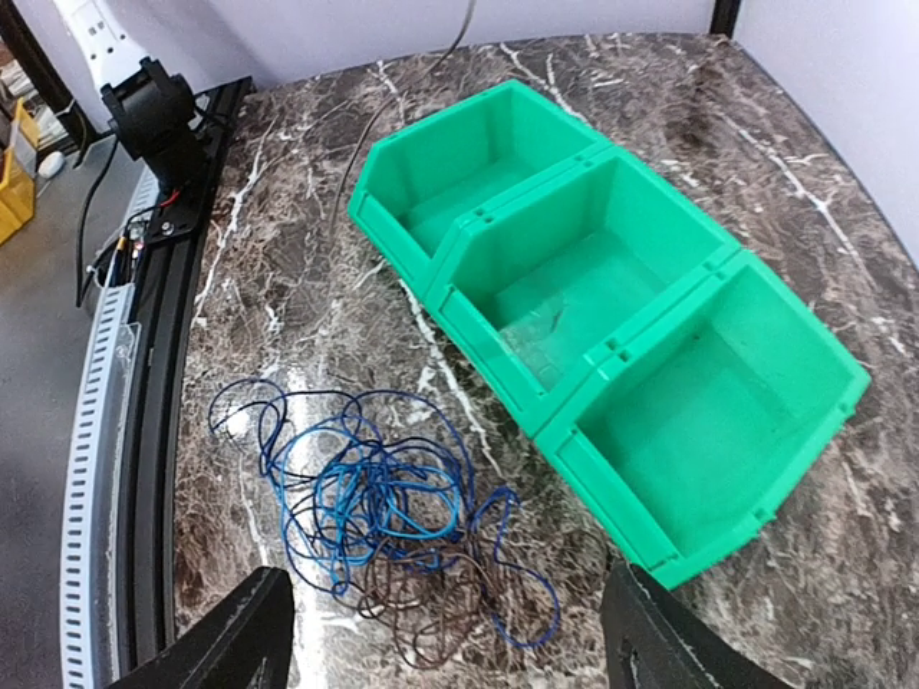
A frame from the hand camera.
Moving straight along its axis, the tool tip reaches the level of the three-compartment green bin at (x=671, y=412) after 19.8 cm.
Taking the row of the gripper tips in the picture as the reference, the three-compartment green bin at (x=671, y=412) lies above it.
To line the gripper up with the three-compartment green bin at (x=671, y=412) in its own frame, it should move 15.1 cm to the right and 8.7 cm down.
